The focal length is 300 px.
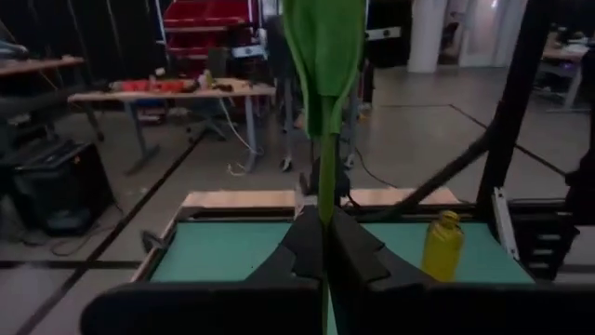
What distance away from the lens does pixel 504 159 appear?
2.076 ft

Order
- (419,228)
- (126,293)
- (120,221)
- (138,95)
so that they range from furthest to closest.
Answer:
(138,95) → (120,221) → (419,228) → (126,293)

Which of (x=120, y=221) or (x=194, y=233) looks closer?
(x=194, y=233)

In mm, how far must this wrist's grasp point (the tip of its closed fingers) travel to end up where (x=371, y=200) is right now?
730

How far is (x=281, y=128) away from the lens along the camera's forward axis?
13.406 ft

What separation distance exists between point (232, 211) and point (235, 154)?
8.839ft

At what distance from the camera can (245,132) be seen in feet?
12.35

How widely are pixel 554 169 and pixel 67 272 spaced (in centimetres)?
391.6

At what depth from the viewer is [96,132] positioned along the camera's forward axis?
12.589ft

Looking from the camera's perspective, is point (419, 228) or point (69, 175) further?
point (69, 175)

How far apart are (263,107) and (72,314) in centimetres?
356.7

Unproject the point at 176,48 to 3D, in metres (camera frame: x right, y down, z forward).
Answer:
(-1.638, -1.611, 3.973)

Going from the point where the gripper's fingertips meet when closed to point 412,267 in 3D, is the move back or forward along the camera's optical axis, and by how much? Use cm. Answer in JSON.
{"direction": "back", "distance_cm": 4.5}

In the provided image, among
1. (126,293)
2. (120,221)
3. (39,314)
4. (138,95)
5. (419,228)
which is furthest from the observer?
(138,95)

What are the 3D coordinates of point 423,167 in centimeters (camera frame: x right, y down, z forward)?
(117.5, -2.2, 284.8)

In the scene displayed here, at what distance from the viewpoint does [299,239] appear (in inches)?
3.06

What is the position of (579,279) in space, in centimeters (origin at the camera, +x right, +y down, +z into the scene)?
(147.9, 57.7, 157.6)

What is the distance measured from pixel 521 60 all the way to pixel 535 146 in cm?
336.7

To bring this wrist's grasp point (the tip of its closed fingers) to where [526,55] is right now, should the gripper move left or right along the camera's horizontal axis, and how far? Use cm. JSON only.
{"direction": "right", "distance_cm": 40.1}

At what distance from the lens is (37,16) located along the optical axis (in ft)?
13.22

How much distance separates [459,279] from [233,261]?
1.448 feet

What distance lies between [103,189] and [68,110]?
1905 mm

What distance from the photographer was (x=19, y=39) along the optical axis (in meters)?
4.10

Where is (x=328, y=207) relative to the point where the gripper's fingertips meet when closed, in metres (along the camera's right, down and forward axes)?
(-0.001, -0.007, -0.011)

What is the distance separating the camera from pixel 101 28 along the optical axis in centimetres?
408.0

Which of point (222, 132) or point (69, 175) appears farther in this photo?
point (222, 132)

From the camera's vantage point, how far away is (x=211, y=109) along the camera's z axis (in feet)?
12.08
